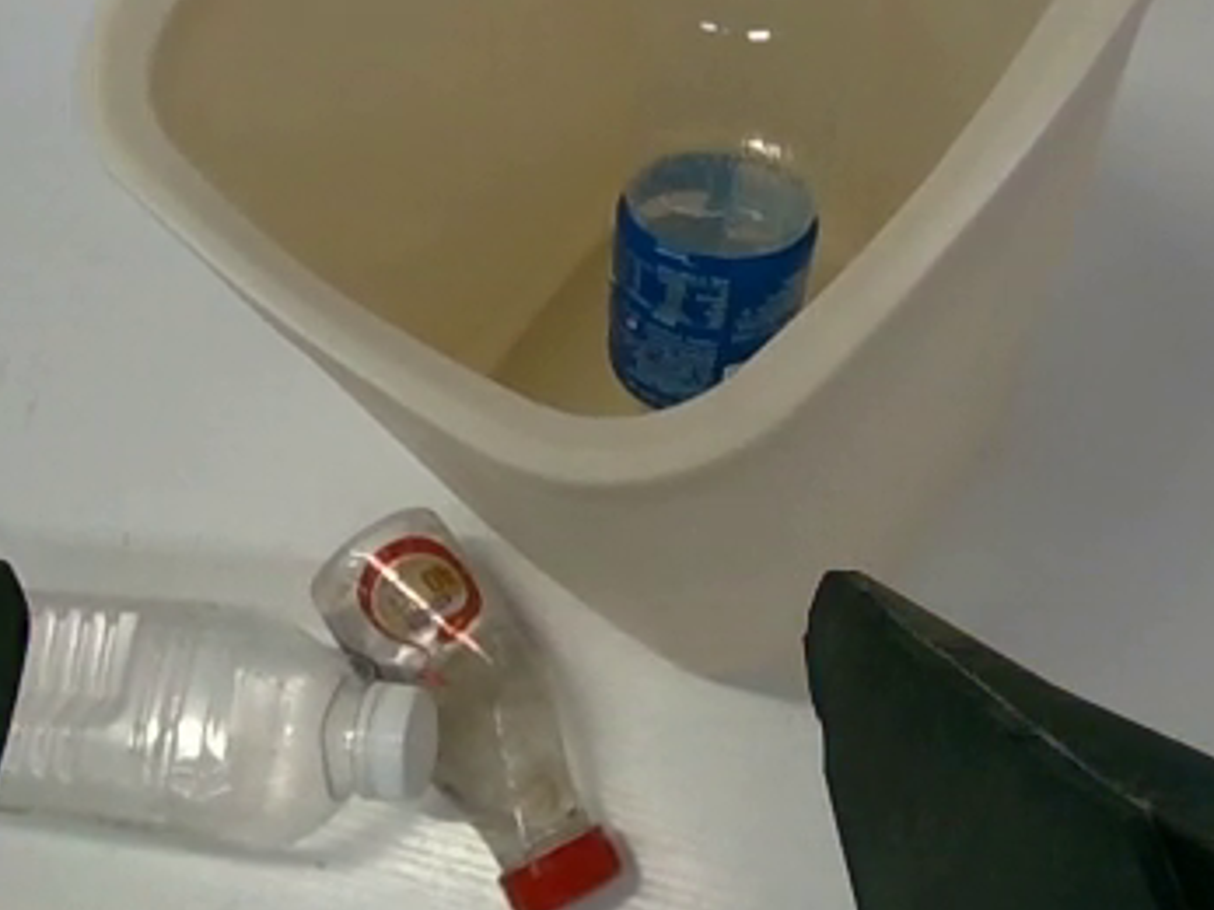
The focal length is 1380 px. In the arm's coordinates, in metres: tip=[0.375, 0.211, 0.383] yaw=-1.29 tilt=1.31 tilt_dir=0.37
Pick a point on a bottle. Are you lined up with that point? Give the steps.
Bottle: at (404, 600)
Where the gripper would land if lowered vertically: (762, 902)
Error right in the picture ≈ -0.109 m
Error up in the picture ≈ 0.096 m
Picture right, in the arm's axes = (cos(yaw), sin(yaw)) = (cos(-1.29), sin(-1.29)) = (0.277, -0.961)
Picture up, in the arm's axes = (-sin(yaw), cos(yaw)) = (0.961, 0.277)
Move = error right × picture right + error up × picture up = -0.109 × (0.277, -0.961) + 0.096 × (0.961, 0.277) = (0.062, 0.131) m
Target = tip + move = (0.375, 0.211) + (0.062, 0.131) = (0.437, 0.342) m
Length of the move = √(0.062² + 0.131²) = 0.145 m
Lined up (within 0.02 m)? 0.145 ≥ 0.02, so no
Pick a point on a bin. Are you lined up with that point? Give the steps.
Bin: at (365, 57)
Where the gripper would land if lowered vertically: (762, 902)
Error right in the picture ≈ -0.073 m
Error up in the picture ≈ 0.209 m
Picture right, in the arm's axes = (cos(yaw), sin(yaw)) = (cos(-1.29), sin(-1.29)) = (0.277, -0.961)
Picture up, in the arm's axes = (-sin(yaw), cos(yaw)) = (0.961, 0.277)
Move = error right × picture right + error up × picture up = -0.073 × (0.277, -0.961) + 0.209 × (0.961, 0.277) = (0.181, 0.128) m
Target = tip + move = (0.375, 0.211) + (0.181, 0.128) = (0.556, 0.339) m
Length of the move = √(0.181² + 0.128²) = 0.222 m
Lined up (within 0.02 m)? 0.222 ≥ 0.02, so no
